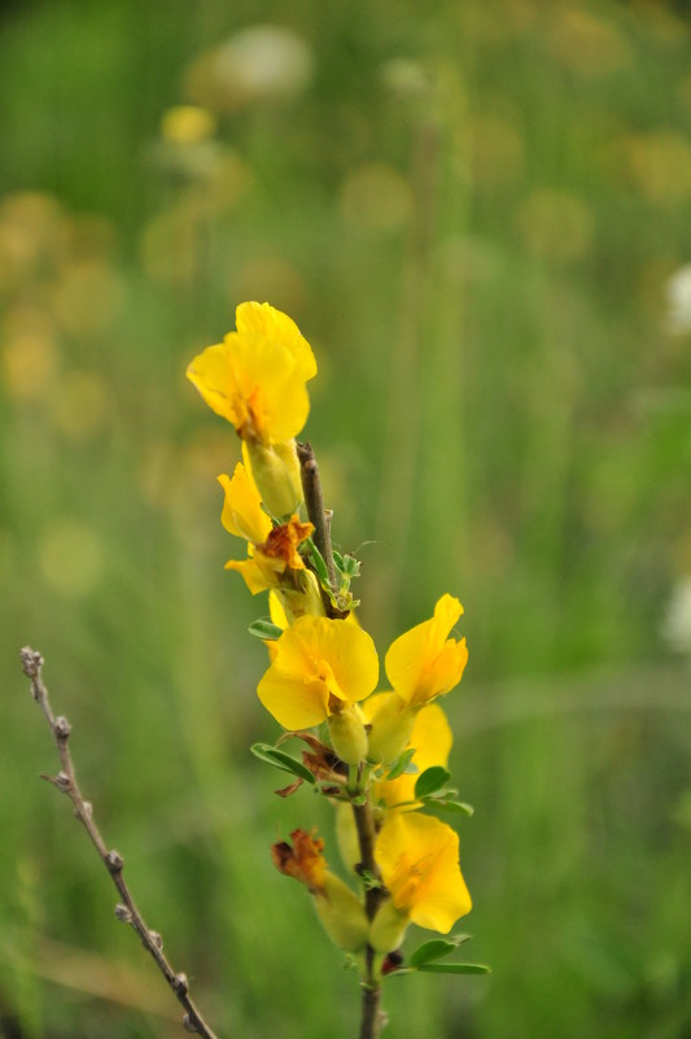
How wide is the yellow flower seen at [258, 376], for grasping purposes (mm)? 16 mm.
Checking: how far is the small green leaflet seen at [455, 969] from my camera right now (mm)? 209 mm.
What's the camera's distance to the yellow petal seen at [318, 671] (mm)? 199 mm.
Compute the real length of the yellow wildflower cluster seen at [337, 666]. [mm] 76 mm.
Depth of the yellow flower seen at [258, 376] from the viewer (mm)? 192 mm.
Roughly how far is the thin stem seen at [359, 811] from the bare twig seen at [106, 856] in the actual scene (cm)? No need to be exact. 3 cm.
